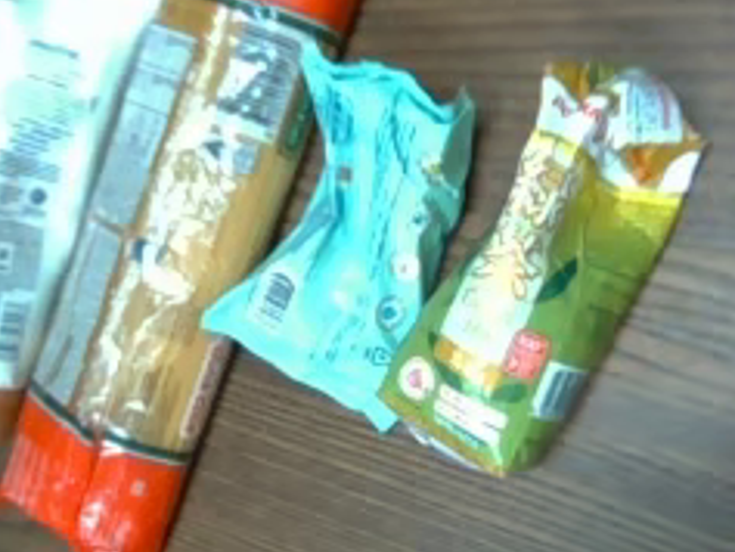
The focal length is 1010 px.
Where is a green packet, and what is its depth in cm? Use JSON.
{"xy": [327, 302], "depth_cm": 37.4}
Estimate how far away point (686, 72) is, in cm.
34.8
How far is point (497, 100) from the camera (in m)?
0.378
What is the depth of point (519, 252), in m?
0.320
